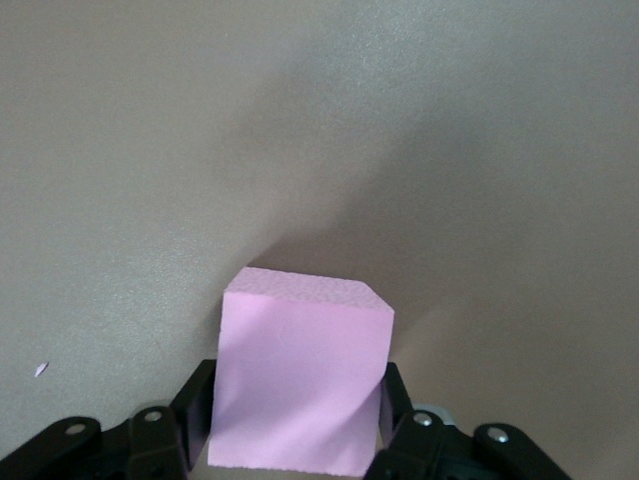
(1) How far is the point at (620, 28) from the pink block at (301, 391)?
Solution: 9.5 inches
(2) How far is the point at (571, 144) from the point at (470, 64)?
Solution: 2.8 inches
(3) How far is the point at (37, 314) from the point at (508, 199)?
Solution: 9.6 inches
